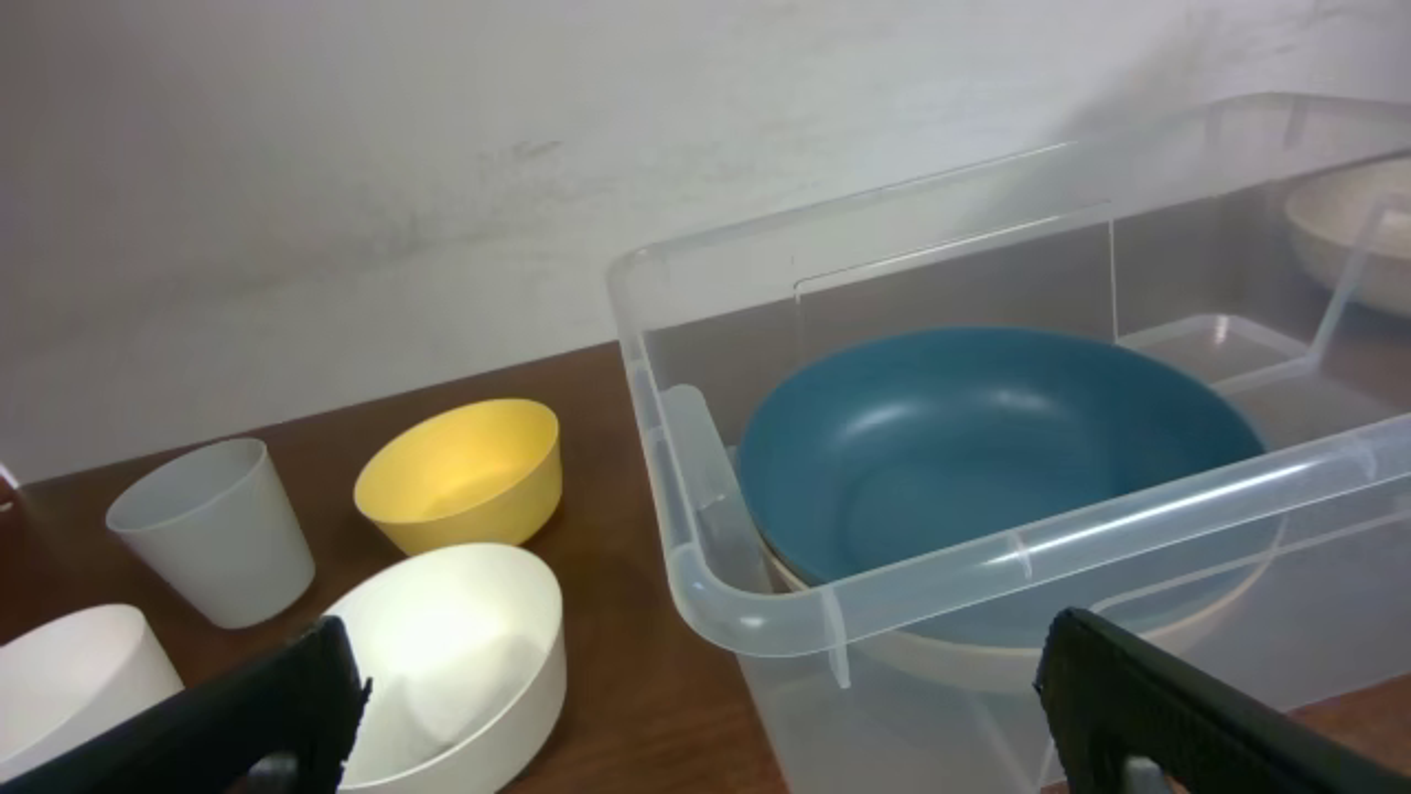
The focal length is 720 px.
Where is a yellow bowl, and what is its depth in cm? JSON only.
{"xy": [464, 481], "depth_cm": 44.7}
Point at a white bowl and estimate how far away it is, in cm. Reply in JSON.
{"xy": [453, 618], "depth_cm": 33.9}
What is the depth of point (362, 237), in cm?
57.6
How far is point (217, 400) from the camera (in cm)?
62.8
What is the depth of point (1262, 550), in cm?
18.7
